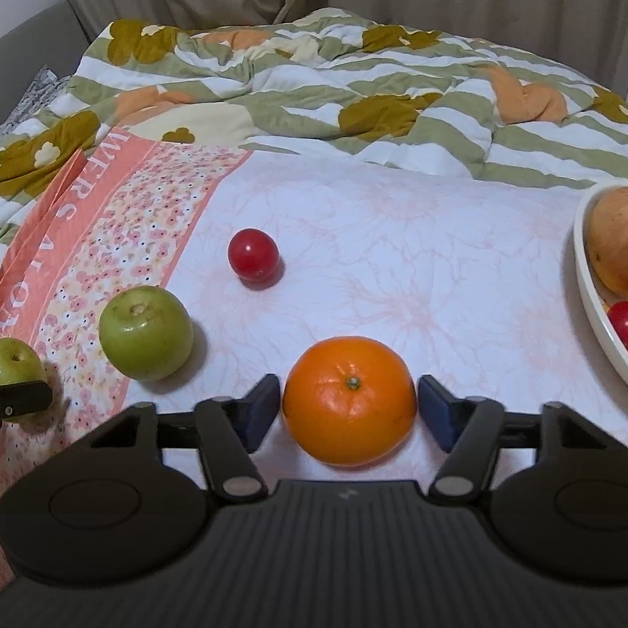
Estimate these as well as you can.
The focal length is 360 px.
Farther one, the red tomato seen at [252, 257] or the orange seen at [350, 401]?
The red tomato.
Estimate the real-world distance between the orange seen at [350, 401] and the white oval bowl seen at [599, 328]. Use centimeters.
14.5 cm.
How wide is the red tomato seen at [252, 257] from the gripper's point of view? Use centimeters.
3.0 cm.
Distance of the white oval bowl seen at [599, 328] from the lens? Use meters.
0.164 m.
